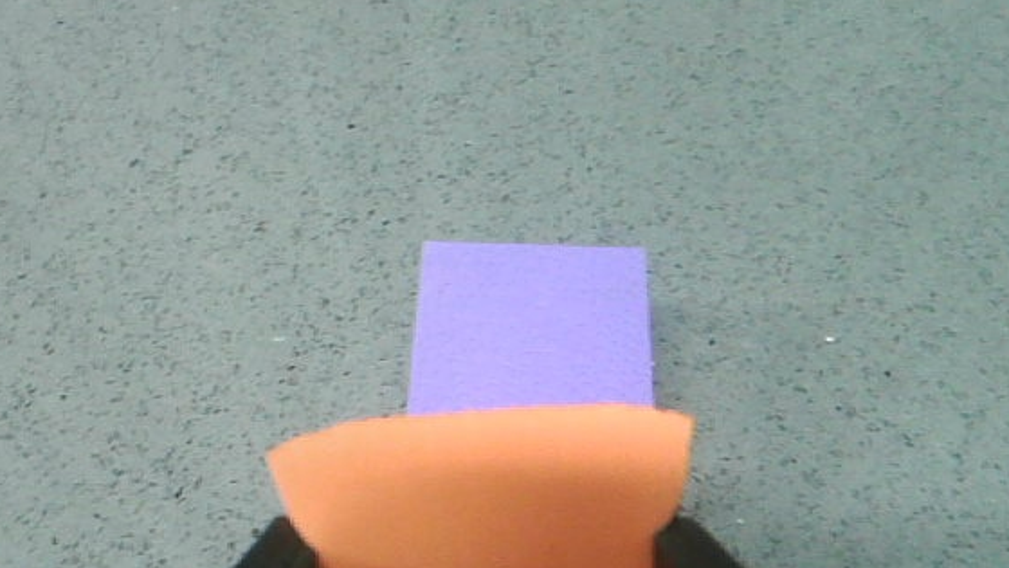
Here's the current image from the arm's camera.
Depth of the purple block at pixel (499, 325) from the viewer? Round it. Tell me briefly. 9 inches, roughly.
